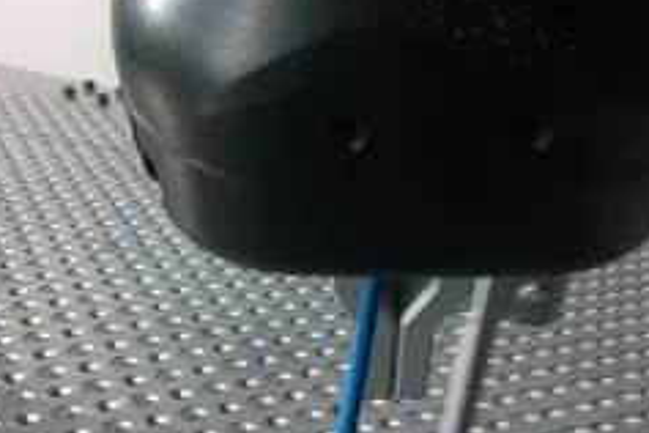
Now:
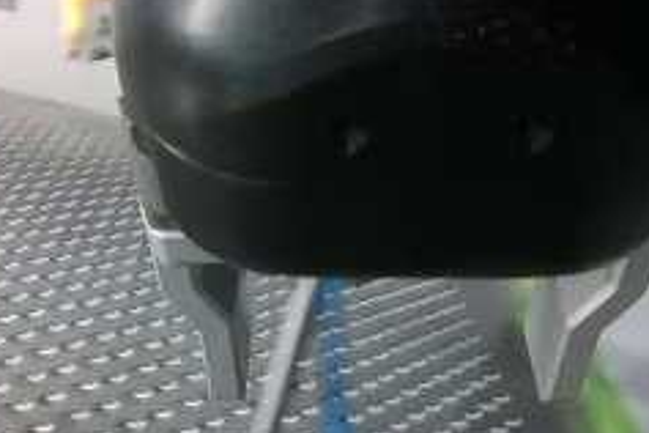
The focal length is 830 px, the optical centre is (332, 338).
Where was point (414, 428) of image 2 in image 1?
out of view
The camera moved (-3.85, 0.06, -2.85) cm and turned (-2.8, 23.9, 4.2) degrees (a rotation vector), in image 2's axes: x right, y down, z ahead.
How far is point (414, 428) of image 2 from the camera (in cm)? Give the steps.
In image 1: out of view, so can't triangulate
Depth by eye ~ 35.7 cm
